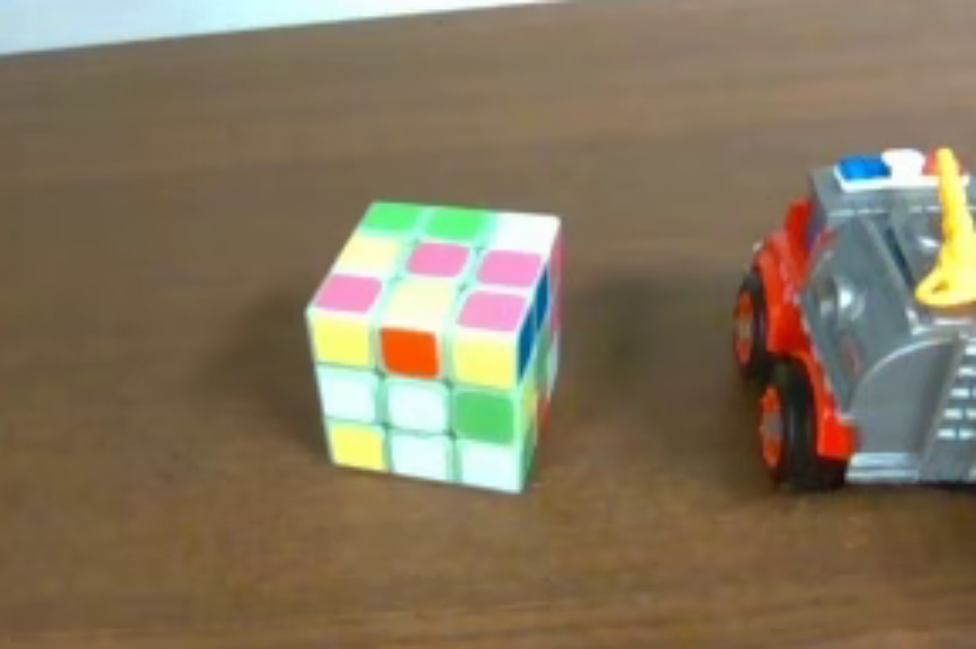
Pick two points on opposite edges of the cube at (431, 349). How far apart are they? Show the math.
True size ≈ 7.6 cm
Edges: (419, 476), (446, 207)
Apparent size = sqrt((446 - 419)^2 + (476 - 207)^2) = 270 px
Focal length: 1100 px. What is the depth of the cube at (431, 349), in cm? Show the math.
Distance = focal length * true size / apparent size = 1100 * 7.6 / 270 = 31.0 cm
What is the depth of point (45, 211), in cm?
46.1
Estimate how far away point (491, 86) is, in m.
0.502
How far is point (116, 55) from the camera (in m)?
0.584
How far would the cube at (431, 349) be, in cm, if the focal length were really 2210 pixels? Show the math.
Distance = focal length * true size / apparent size = 2210 * 7.6 / 270 = 62.2 cm
